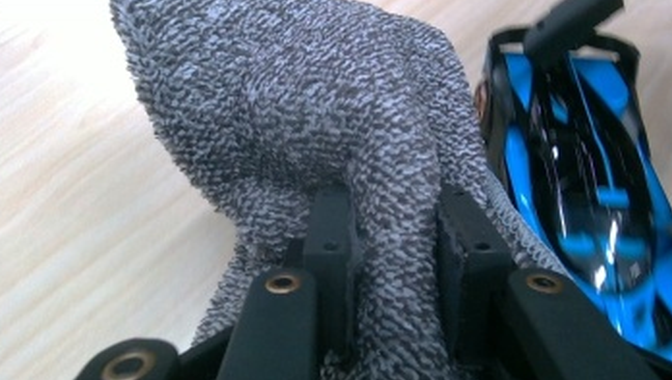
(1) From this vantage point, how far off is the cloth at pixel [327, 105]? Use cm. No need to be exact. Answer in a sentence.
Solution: The range from the camera to the cloth at pixel [327, 105] is 8cm.
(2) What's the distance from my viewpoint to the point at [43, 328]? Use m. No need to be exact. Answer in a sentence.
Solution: The distance between the lens and the point at [43, 328] is 0.15m.
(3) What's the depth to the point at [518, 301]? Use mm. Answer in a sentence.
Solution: From the viewpoint of this photo, the point at [518, 301] is 60mm away.
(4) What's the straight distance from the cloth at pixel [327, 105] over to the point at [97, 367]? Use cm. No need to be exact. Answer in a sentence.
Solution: In the real scene, the cloth at pixel [327, 105] and the point at [97, 367] are separated by 6cm, point to point.
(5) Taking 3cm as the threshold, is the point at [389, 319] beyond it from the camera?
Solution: Yep
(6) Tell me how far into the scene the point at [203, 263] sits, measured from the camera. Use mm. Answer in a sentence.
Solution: Relative to the camera, the point at [203, 263] sits at a depth of 166mm.
